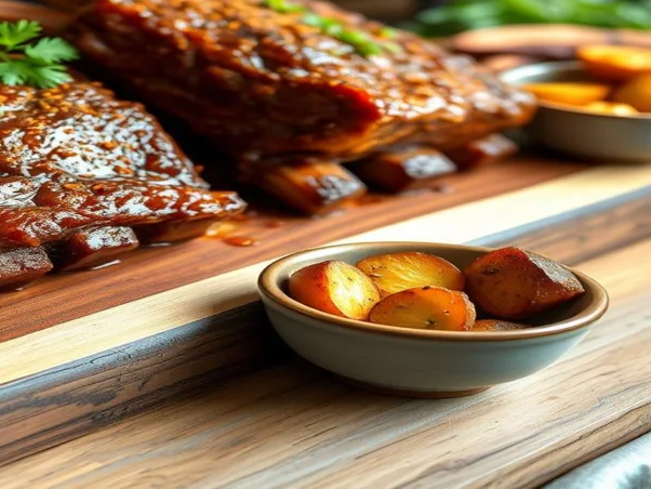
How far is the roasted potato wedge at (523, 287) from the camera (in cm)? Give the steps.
Endpoints: (464, 287), (584, 288)
Physical span: about 4.3 cm
Span in the image = sqrt((584 - 464)^2 + (288 - 287)^2) = 120 px
Focal length: about 2620 px
Depth = focal length * physical span / span in the image = 2620 * 4.3 / 120 = 93.9 cm
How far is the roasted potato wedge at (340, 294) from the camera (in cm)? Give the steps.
Endpoints: (293, 273), (379, 301)
Physical span: about 3.2 cm
Span in the image = sqrt((379 - 293)^2 + (301 - 273)^2) = 90 px
Depth = focal length * physical span / span in the image = 2620 * 3.2 / 90 = 93.2 cm
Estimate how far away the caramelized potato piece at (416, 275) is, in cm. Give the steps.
Endpoints: (367, 276), (459, 269)
Physical span: about 3.3 cm
Span in the image = sqrt((459 - 367)^2 + (276 - 269)^2) = 92 px
Depth = focal length * physical span / span in the image = 2620 * 3.3 / 92 = 94.0 cm
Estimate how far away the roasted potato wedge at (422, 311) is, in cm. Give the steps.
Endpoints: (369, 311), (476, 318)
Physical span: about 3.7 cm
Span in the image = sqrt((476 - 369)^2 + (318 - 311)^2) = 107 px
Depth = focal length * physical span / span in the image = 2620 * 3.7 / 107 = 90.6 cm
